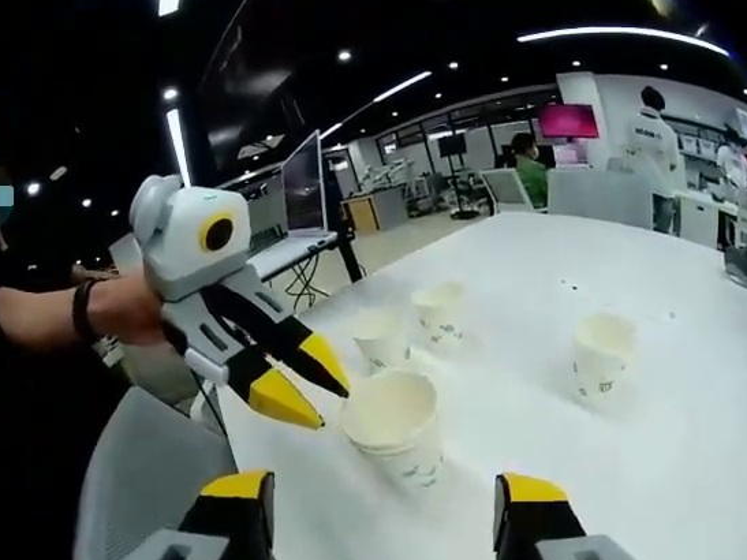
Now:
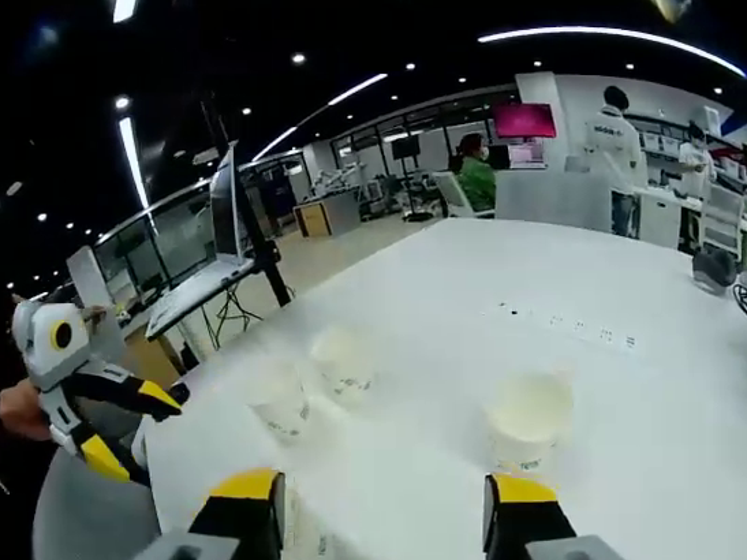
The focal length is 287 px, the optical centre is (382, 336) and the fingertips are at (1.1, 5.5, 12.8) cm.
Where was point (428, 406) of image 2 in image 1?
[512, 353]
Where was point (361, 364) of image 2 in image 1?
[458, 312]
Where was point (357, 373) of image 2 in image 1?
[454, 321]
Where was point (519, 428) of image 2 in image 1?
[599, 342]
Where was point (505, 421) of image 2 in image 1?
[587, 335]
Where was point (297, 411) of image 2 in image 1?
[400, 349]
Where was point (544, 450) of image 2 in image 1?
[616, 371]
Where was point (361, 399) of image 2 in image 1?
[453, 347]
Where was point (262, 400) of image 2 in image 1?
[369, 337]
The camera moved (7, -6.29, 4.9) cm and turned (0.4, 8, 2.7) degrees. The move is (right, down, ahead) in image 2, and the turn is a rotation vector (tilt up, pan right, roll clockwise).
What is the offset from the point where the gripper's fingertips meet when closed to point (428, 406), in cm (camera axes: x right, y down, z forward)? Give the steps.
In image 1: (512, 353)
Lens distortion: small
Without the rotation = (512, 353) rotated by (-0.4, -8, -2.7) degrees = (467, 349)
Disparity in y = 349 - 406 = -57 px
Pixels from centre = 349 - 336 = 13 px
Depth = (focal length × move down - pixels from centre × move ahead) / disparity = (287 × (-6.29) - 13 × 4.9) / (-57) = (-1805.23 - 63.7) / (-57) = -1868.93 / (-57) = 32.8 cm
Right of the camera ≈ 5.4 cm
Down from the camera ≈ 8.3 cm
Offset = (right, down, depth) - fingertips = (5.4, 8.3, 32.8) - (1.1, 5.5, 12.8) = (4.3, 2.8, 20.0) cm
Would closing now pinch that exact spot? no
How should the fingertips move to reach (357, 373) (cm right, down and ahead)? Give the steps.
In image 1: (454, 321)
Lens distortion: small
Without the rotation = (454, 321) rotated by (-0.4, -8, -2.7) degrees = (412, 321)
Disparity in x = 412 - 357 = 55 px
Pixels from centre = 412 - 382 = 30 px
Depth = (focal length × move right - pixels from centre × move ahead) / disparity = (287 × 7 - 30 × 4.9) / 55 = (2009 - 147) / 55 = 1862 / 55 = 33.9 cm
Right of the camera = (x - centre x) × depth / focal length = (357 - 382) × 33.9 / 287 = -3.0 cm
Down from the camera = (y - centre y) × depth / focal length = (373 - 336) × 33.9 / 287 = 4.4 cm
Offset = (right, down, depth) - fingertips = (-3.0, 4.4, 33.9) - (1.1, 5.5, 12.8) = (-4.1, -1.1, 21.1) cm
Would closing now pinch that exact spot? no
